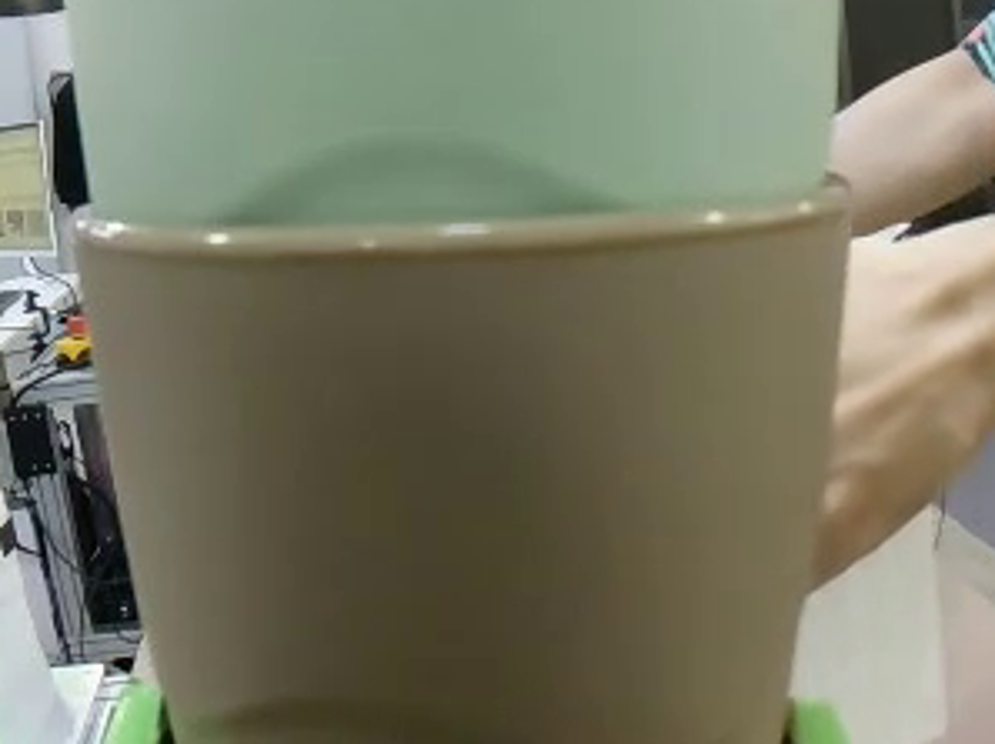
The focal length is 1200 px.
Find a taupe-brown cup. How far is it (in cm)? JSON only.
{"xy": [469, 482], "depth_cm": 8.8}
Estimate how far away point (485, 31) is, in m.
0.080
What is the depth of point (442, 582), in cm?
9.1
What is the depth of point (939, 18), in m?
6.095
